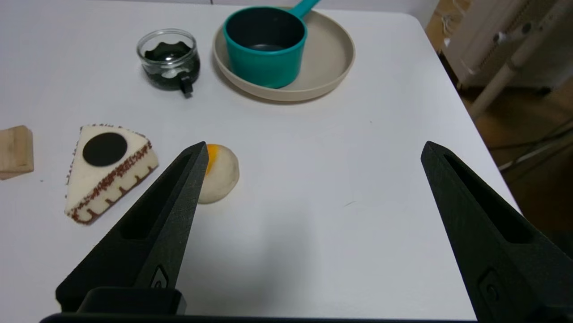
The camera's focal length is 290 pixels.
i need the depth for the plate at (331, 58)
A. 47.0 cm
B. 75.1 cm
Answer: A
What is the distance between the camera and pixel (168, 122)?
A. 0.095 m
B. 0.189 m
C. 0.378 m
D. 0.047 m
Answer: C
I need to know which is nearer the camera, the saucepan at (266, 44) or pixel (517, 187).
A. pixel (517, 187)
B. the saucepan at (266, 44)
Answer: B
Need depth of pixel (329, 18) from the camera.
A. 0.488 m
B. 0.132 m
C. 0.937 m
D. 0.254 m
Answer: A
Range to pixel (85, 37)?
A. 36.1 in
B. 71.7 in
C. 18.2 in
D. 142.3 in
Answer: C
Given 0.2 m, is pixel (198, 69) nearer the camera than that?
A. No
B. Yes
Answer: A
